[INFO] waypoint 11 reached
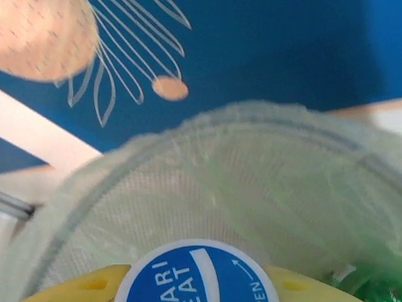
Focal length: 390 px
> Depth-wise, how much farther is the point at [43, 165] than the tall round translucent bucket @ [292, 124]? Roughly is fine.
432mm
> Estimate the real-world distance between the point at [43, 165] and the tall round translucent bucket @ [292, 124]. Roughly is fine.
527mm
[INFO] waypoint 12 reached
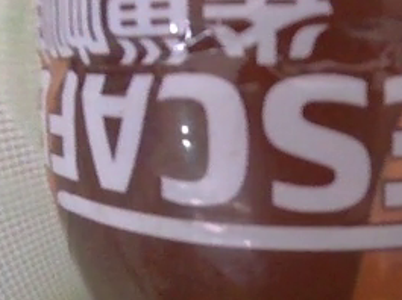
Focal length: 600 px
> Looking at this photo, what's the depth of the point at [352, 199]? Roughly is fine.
51mm
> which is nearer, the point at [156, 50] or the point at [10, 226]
The point at [156, 50]
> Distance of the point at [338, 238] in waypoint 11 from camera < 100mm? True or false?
False
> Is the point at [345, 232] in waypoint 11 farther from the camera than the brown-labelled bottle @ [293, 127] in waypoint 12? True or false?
True
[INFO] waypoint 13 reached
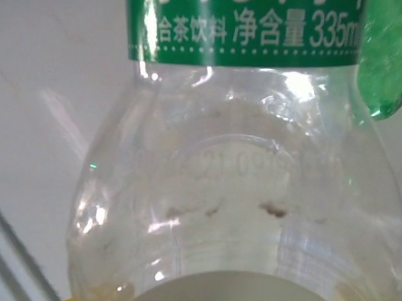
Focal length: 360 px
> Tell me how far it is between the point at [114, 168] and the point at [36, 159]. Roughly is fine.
55mm
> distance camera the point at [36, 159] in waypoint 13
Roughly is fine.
238mm
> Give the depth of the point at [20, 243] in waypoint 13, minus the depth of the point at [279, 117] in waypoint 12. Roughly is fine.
193mm
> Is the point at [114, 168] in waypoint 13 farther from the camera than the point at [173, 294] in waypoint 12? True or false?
True
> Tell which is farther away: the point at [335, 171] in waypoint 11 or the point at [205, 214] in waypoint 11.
The point at [205, 214] in waypoint 11
